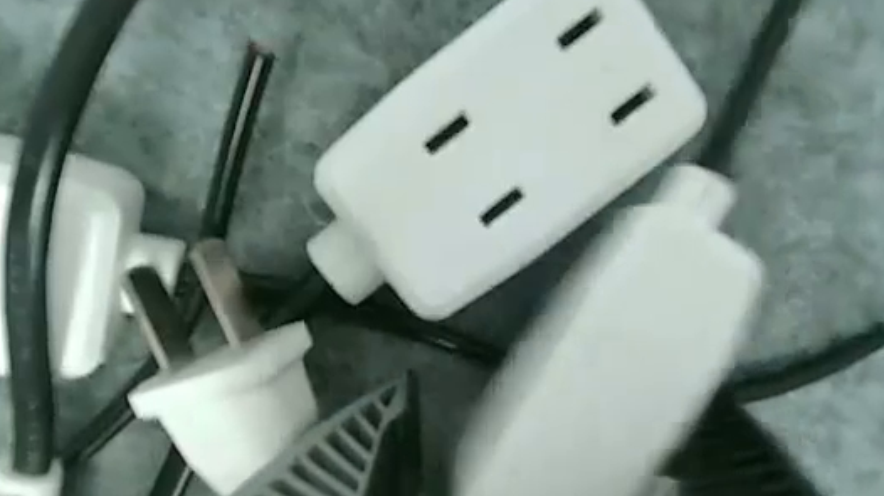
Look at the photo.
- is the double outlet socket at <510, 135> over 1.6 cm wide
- Yes.
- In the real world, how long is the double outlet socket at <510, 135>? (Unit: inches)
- 2.2 in.
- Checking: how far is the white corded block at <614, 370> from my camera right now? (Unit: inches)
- 4.0 in.
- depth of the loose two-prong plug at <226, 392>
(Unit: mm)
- 101 mm.
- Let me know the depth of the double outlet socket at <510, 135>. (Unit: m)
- 0.100 m.
